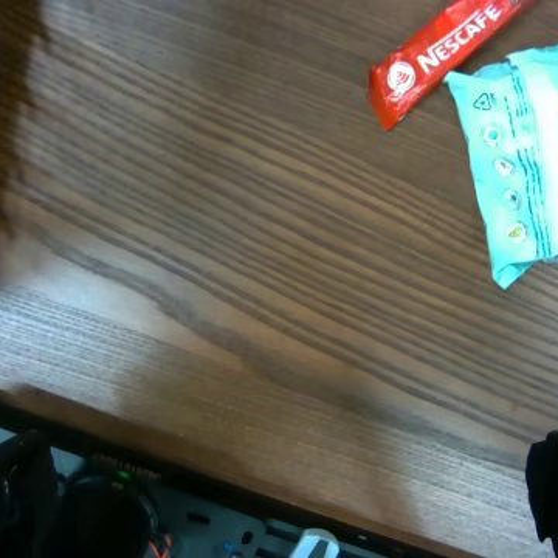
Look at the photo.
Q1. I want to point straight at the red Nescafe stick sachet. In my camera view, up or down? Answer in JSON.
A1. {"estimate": "up"}

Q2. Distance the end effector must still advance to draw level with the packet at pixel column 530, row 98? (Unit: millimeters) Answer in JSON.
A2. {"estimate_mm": 190}

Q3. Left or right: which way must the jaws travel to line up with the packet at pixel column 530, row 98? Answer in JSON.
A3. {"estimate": "right"}

